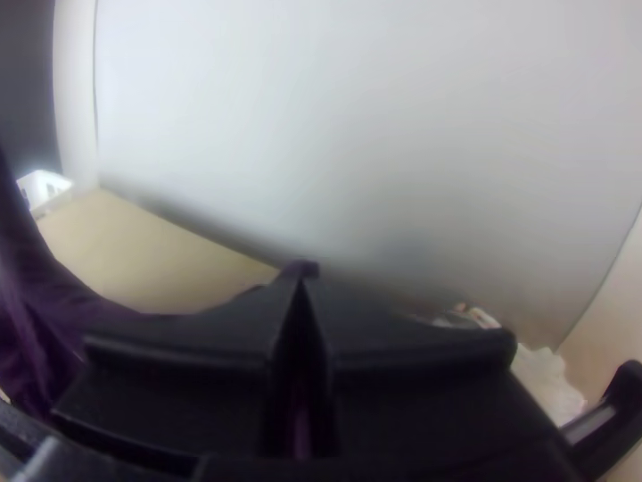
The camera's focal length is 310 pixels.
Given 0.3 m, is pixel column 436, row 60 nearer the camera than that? No.
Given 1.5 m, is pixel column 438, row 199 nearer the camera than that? Yes.
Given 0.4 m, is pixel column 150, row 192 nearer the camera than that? No.
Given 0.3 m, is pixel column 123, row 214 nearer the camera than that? No.
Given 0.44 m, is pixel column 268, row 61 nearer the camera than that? No.
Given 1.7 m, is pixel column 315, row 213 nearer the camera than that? Yes.
